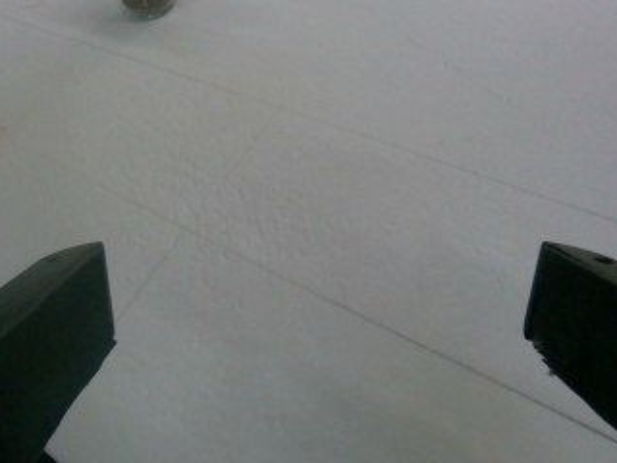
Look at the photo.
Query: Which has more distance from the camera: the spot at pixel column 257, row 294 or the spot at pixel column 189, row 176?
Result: the spot at pixel column 189, row 176
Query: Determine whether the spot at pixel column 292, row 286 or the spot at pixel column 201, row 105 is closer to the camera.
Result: the spot at pixel column 292, row 286
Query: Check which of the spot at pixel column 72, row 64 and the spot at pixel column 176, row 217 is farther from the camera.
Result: the spot at pixel column 72, row 64
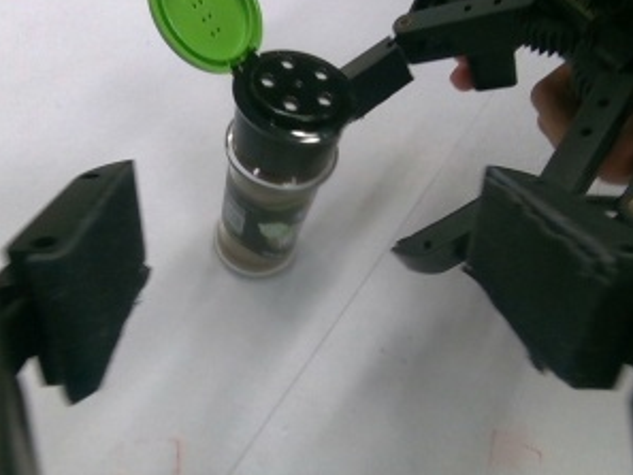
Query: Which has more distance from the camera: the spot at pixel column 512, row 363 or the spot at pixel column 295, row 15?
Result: the spot at pixel column 295, row 15
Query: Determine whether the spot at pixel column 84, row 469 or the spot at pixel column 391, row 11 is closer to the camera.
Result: the spot at pixel column 84, row 469
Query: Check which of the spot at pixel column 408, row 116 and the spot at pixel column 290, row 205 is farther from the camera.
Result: the spot at pixel column 408, row 116
